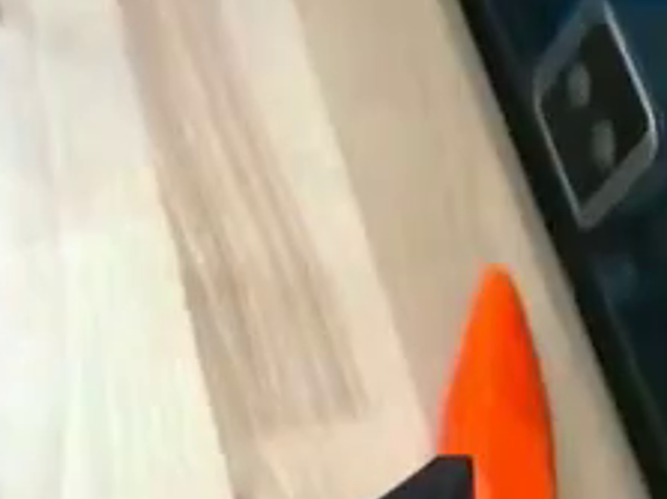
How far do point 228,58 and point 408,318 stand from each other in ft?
0.29

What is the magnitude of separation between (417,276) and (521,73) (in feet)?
0.23

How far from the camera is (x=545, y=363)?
24.8 cm

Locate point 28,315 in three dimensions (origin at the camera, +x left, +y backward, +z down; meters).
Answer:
(0.067, -0.236, 0.015)

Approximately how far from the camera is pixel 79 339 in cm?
23.5

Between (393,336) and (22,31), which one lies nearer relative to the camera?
(393,336)

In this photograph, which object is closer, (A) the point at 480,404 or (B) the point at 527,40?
(A) the point at 480,404

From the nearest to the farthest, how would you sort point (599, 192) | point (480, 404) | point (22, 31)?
point (480, 404) → point (599, 192) → point (22, 31)

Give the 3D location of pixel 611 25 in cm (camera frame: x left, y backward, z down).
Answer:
(-6.8, -23.3, -5.5)

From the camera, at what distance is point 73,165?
0.842ft

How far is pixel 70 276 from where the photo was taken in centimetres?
24.2

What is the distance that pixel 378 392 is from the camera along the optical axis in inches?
9.34

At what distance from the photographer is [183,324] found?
0.787 ft

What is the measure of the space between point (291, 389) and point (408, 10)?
127 millimetres

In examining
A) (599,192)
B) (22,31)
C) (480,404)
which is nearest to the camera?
(480,404)

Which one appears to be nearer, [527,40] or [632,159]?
[632,159]

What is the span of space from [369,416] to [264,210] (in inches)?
2.39

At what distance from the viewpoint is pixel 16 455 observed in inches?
8.66

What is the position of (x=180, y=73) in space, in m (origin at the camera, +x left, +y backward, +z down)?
(0.038, -0.275, -0.046)

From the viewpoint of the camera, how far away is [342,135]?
0.27 meters

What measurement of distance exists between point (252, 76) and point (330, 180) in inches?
1.47

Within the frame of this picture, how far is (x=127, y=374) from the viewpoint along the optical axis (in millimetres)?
232

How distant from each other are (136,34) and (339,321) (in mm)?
97
